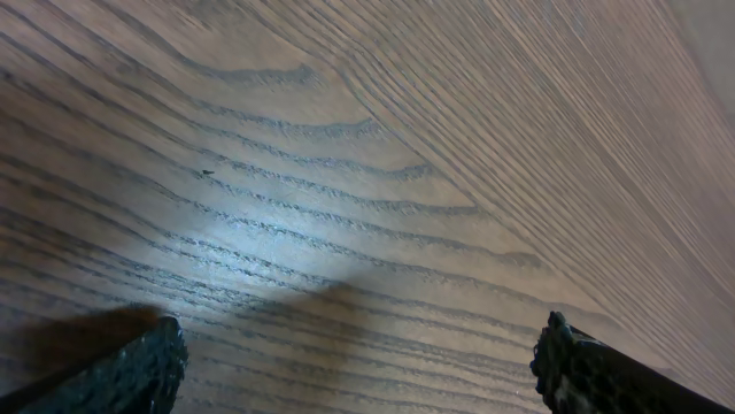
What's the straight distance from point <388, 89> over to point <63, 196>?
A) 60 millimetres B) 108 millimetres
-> B) 108 millimetres
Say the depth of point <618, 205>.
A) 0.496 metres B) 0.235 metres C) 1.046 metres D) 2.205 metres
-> B) 0.235 metres
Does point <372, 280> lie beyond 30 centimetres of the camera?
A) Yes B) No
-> B) No
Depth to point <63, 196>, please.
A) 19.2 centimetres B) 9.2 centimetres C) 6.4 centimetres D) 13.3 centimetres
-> B) 9.2 centimetres
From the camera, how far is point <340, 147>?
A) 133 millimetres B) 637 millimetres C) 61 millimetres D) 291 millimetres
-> A) 133 millimetres
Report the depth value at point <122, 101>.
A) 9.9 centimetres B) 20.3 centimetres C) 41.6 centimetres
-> A) 9.9 centimetres
